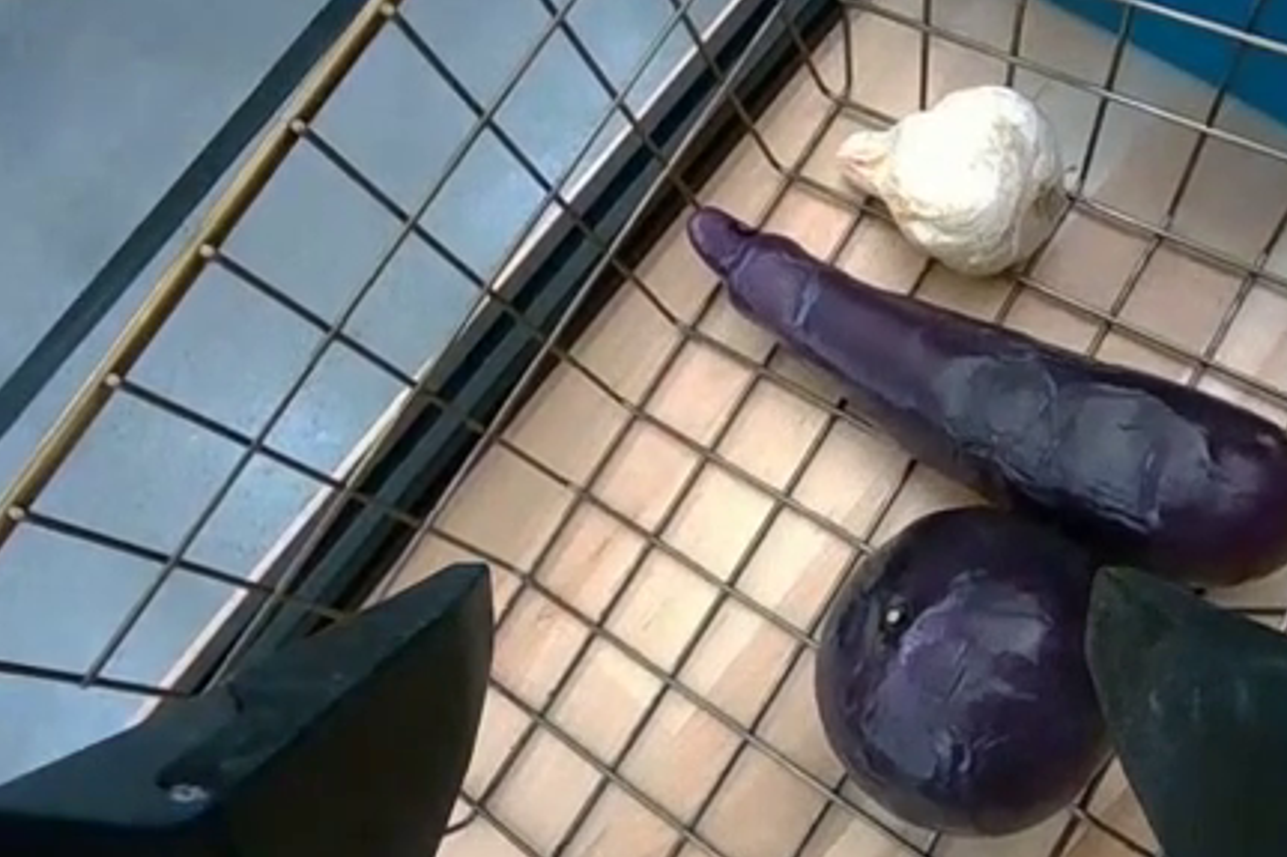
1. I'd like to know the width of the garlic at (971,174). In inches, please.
It's about 1.7 in across.
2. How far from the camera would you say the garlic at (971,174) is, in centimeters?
About 23.4 cm from the camera.
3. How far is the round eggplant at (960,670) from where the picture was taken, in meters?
0.184 m from the camera.
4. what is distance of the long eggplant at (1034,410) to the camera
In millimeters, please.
213 mm from the camera.
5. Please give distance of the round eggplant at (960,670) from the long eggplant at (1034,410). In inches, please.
Straight line: 2.5 in.
